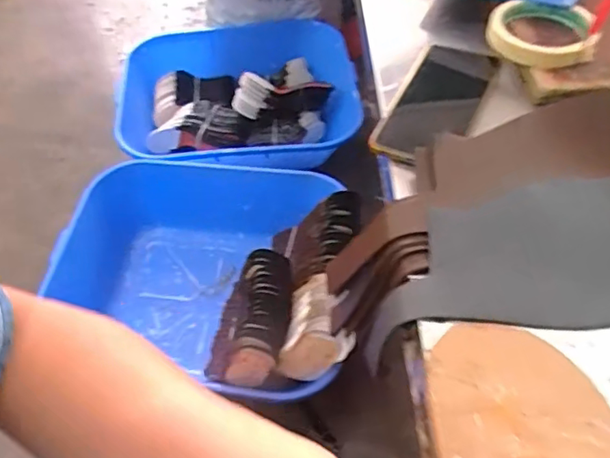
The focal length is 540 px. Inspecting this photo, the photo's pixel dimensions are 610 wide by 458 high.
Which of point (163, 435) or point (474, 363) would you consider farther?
point (474, 363)

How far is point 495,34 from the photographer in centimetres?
54.1

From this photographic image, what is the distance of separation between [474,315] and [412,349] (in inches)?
1.88

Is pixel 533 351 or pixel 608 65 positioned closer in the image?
pixel 533 351

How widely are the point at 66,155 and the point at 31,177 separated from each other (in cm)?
12.4

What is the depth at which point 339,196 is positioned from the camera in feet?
3.566

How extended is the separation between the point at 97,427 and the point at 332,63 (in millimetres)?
1508

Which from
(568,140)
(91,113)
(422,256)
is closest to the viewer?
(422,256)

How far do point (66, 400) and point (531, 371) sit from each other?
28.0 cm

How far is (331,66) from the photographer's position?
163.0cm

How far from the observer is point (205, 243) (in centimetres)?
128.8

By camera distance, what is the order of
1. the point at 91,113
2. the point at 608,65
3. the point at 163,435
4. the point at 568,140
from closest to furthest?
the point at 163,435
the point at 568,140
the point at 608,65
the point at 91,113

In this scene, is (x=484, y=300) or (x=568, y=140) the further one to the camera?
(x=568, y=140)

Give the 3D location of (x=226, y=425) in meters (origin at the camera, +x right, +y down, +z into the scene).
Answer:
(-0.034, 0.083, 0.228)

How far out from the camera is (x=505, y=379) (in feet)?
1.172

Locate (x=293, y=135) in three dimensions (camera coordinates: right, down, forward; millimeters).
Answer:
(-38, -254, 1483)

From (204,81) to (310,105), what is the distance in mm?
366

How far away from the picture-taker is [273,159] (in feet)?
4.246

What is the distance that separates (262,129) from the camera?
1488mm

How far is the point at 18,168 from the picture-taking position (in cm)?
147.8

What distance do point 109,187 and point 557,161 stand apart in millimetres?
1013

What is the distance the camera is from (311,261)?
3.319 ft

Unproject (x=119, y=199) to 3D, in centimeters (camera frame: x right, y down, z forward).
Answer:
(-44.1, -7.0, 124.9)
